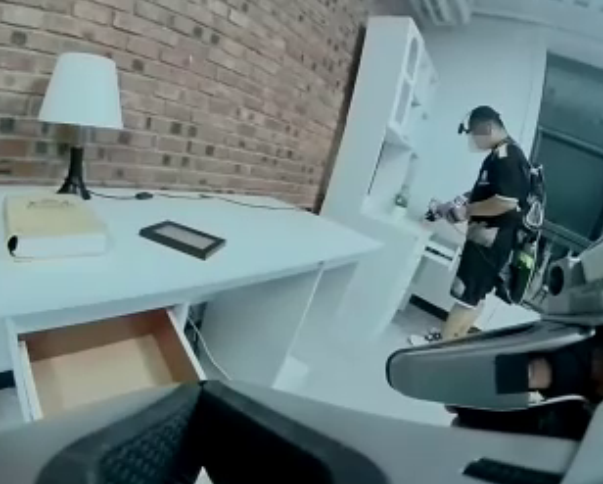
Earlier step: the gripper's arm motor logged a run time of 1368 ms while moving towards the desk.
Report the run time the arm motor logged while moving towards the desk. 1368 ms
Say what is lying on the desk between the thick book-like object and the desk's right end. A dark-framed flat rectangular object, like a picture frame, is lying there.
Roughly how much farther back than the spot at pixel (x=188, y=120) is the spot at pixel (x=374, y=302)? 0.791 m
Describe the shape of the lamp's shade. It is a tapered cylinder, narrower at the top than at the bottom.
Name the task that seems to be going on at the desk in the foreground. Possibly putting something in a drawer
